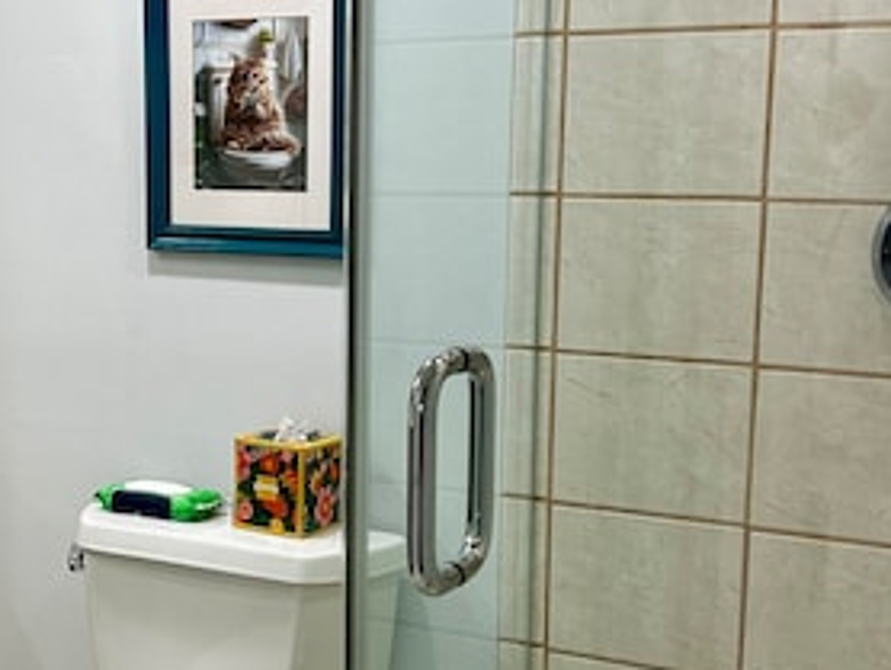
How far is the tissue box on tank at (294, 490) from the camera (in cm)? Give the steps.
Opposite edges: (233, 483), (342, 483)
True span ~ 14.8 cm
Span in pixels = 342 - 233 = 109 px
Focal length ~ 1500 px
Distance from the camera = focal length * true span / span in pixels = 1500 * 14.8 / 109 = 203.7 cm
